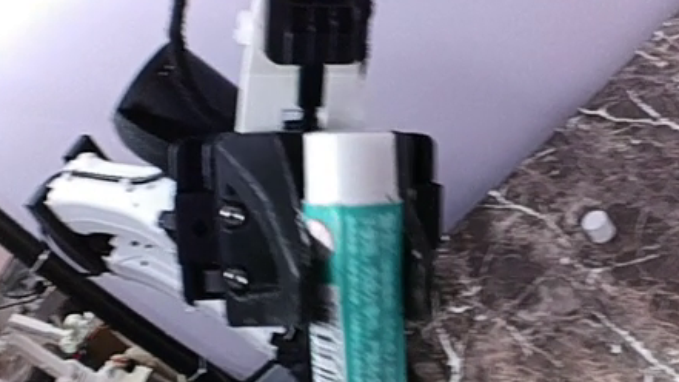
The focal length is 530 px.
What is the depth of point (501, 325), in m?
0.504
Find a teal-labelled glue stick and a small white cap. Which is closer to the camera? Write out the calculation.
Teal-labelled glue stick: at (351, 208), depth: about 11.6 cm
Small white cap: at (598, 225), depth: about 46.7 cm
Depths: 11.6 < 46.7
Closer to the camera: teal-labelled glue stick
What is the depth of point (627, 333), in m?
0.392
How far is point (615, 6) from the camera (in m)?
0.631
